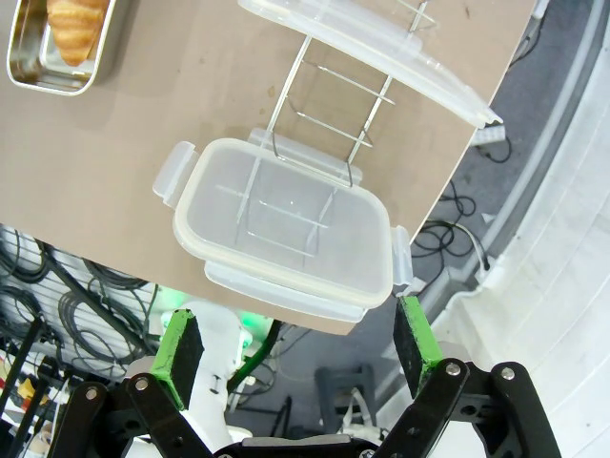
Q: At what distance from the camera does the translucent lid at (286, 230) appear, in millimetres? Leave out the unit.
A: 272
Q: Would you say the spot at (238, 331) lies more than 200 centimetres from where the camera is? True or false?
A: False.
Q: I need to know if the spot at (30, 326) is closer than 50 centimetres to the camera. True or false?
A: False.
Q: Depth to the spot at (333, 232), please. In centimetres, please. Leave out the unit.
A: 29.2
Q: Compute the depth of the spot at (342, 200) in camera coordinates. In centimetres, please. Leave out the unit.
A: 32.0
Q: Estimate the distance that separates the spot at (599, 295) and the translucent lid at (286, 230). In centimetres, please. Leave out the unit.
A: 120.7
